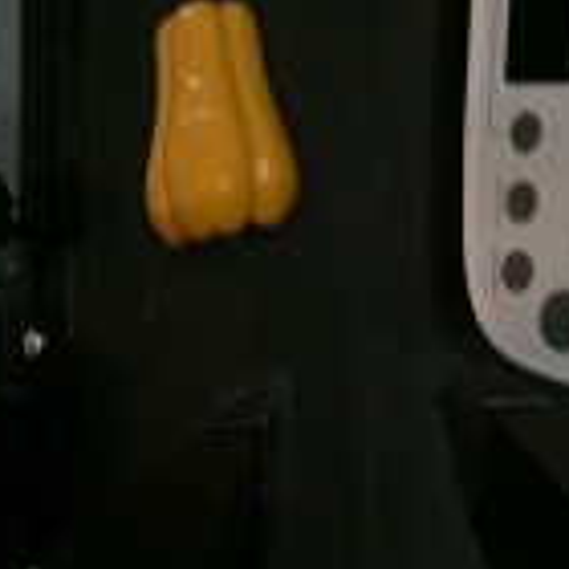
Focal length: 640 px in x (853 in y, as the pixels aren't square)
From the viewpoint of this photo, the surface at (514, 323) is 18.2 cm away.
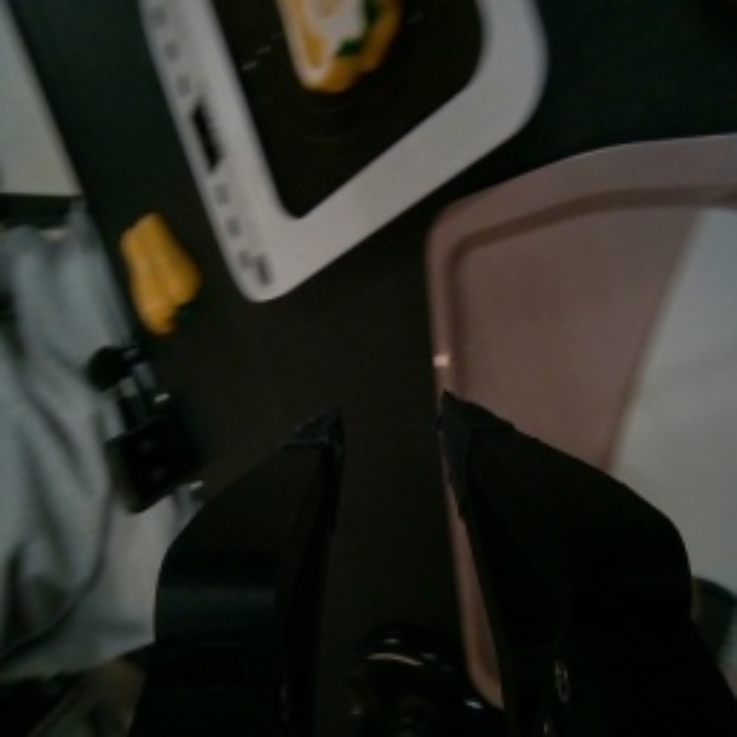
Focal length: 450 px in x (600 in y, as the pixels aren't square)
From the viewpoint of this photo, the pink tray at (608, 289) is 19.4 cm away.
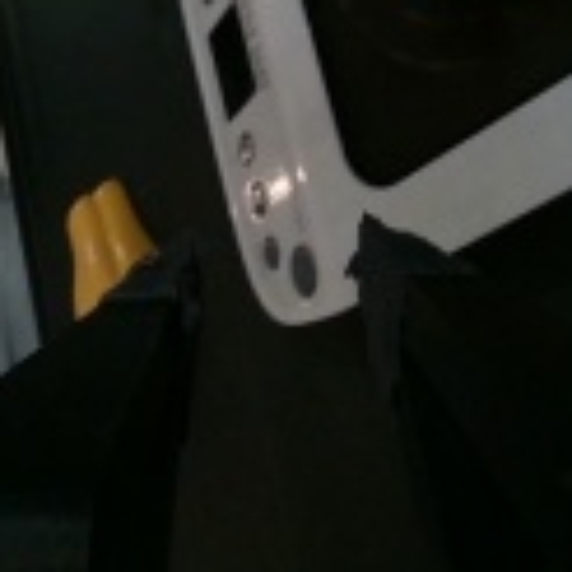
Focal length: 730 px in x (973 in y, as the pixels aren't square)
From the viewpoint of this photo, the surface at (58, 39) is 36.1 cm away.
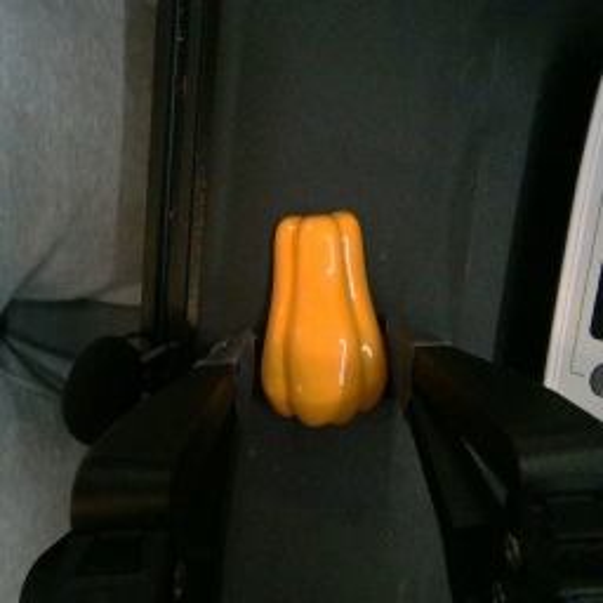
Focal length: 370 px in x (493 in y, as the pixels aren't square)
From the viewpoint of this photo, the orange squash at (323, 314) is 13.6 cm away.
